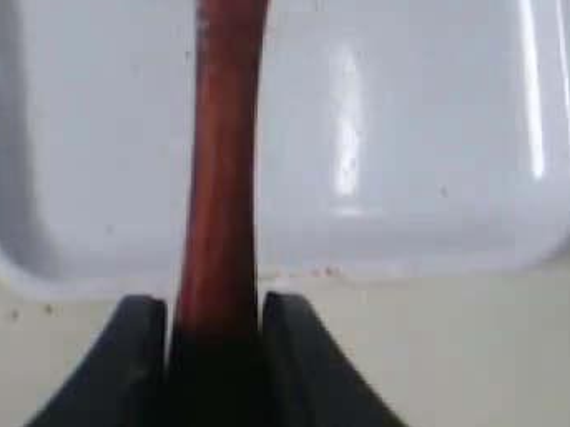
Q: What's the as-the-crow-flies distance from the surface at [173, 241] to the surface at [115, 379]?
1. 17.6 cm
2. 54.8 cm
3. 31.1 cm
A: 1
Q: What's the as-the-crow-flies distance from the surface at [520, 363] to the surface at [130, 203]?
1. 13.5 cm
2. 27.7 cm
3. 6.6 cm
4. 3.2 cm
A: 1
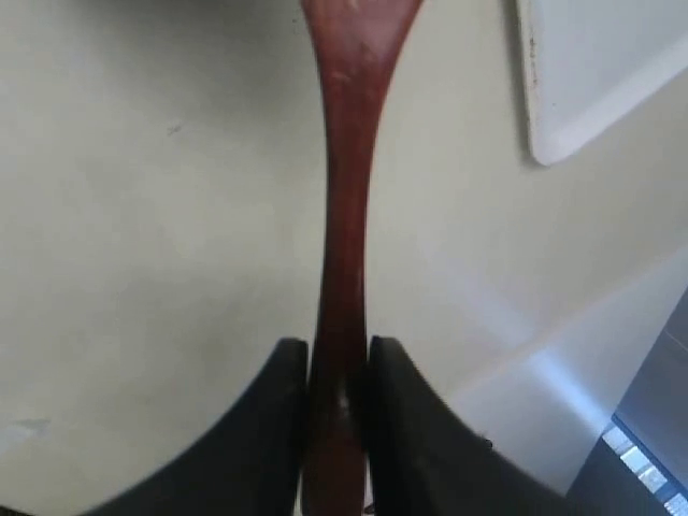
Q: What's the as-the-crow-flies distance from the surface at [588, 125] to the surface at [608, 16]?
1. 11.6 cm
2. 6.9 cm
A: 2
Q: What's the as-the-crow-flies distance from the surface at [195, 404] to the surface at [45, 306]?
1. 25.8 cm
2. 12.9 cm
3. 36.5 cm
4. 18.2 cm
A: 2
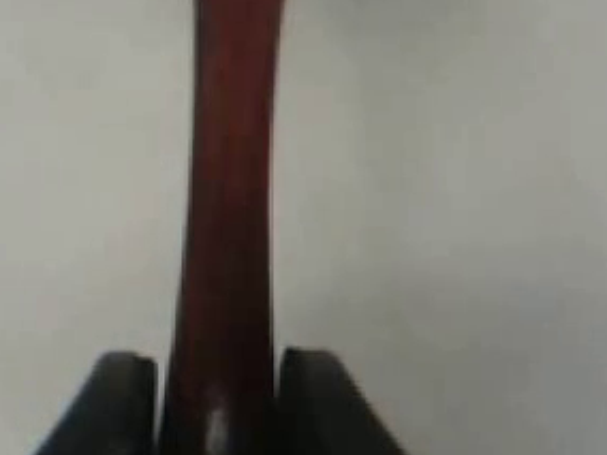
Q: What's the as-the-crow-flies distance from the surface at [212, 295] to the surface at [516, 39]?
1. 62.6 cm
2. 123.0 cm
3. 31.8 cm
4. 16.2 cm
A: 4
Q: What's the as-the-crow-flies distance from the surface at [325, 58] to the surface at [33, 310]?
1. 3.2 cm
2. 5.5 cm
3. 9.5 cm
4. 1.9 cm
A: 3
